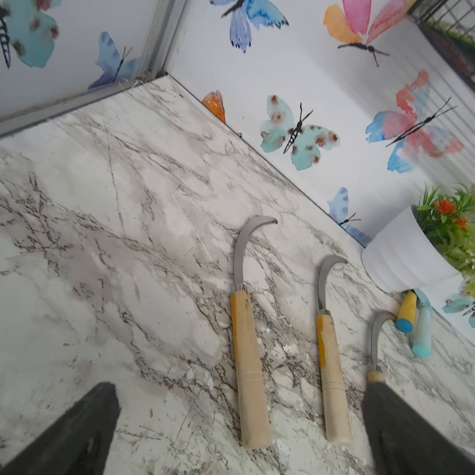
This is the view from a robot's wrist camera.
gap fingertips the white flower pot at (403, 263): 42.0 cm
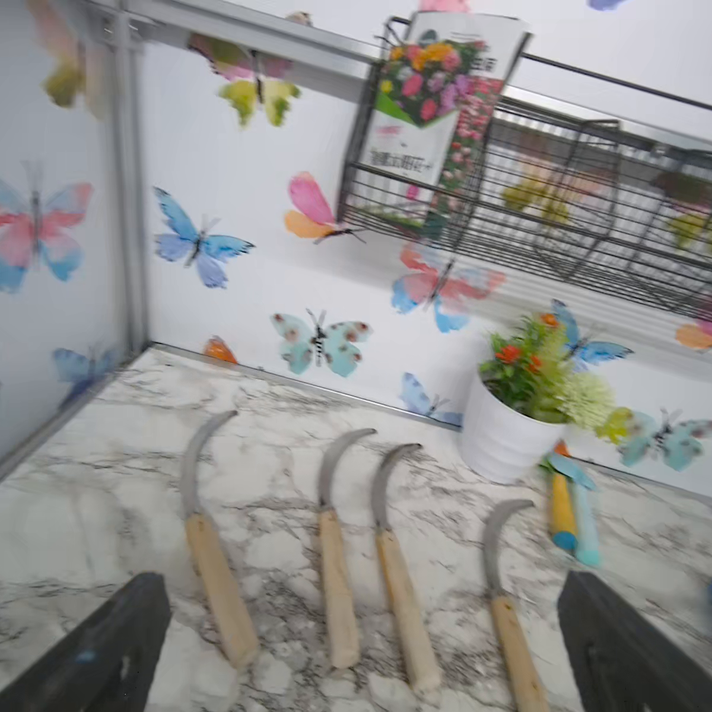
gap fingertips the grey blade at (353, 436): 42.6 cm
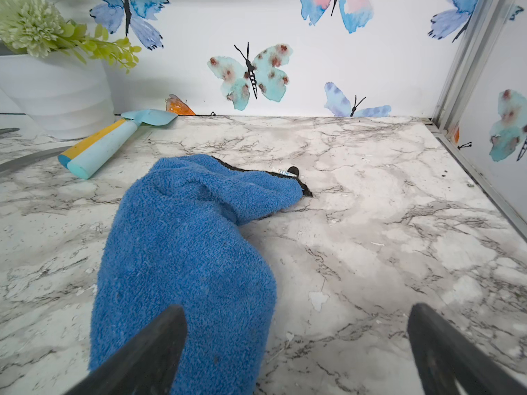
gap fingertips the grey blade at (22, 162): 43.3 cm
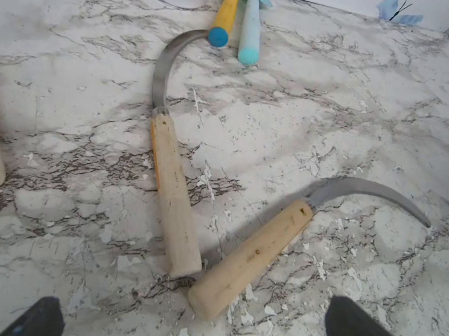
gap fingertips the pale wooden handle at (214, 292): 9.4 cm
